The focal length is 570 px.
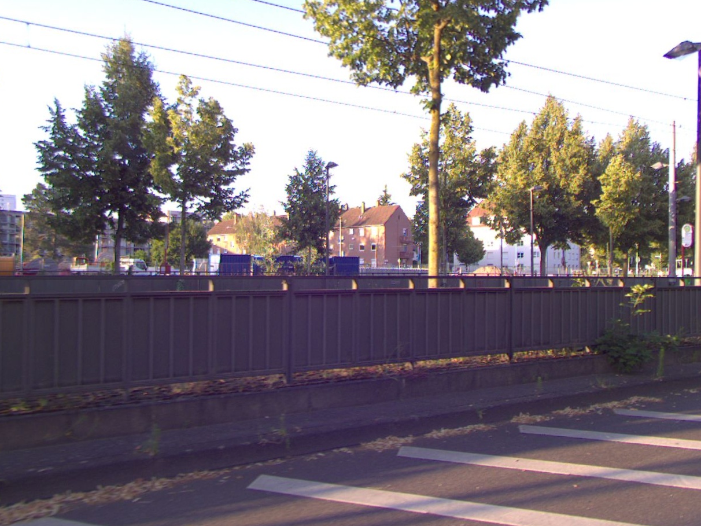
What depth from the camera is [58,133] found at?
24.4 meters

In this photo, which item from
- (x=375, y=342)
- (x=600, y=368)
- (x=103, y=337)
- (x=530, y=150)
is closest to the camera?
(x=103, y=337)

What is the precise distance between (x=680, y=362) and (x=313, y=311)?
560 centimetres

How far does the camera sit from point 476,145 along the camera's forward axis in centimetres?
2085

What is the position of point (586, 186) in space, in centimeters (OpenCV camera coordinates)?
(1741, -542, 4273)

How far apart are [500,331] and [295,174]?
25.9 meters

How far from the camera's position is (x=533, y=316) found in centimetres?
694

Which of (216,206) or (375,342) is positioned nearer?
(375,342)

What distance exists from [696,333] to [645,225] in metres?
39.3

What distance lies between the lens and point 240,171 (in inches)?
688

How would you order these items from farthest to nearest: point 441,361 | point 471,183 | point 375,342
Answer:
1. point 471,183
2. point 441,361
3. point 375,342

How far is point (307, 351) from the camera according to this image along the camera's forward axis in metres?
5.34

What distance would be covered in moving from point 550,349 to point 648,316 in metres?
1.95

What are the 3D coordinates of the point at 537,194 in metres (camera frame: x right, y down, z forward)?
(12.64, -4.46, 39.13)

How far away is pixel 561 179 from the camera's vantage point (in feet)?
129

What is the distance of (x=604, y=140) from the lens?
1867 inches

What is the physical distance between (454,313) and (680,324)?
4.49 m

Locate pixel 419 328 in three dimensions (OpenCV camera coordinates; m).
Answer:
(0.72, 0.66, 6.01)

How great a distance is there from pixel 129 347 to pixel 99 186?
23.7m

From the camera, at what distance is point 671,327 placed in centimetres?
848

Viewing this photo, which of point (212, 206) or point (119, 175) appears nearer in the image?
point (212, 206)

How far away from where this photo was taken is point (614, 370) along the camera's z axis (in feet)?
24.0

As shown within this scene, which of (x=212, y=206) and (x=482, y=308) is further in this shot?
(x=212, y=206)
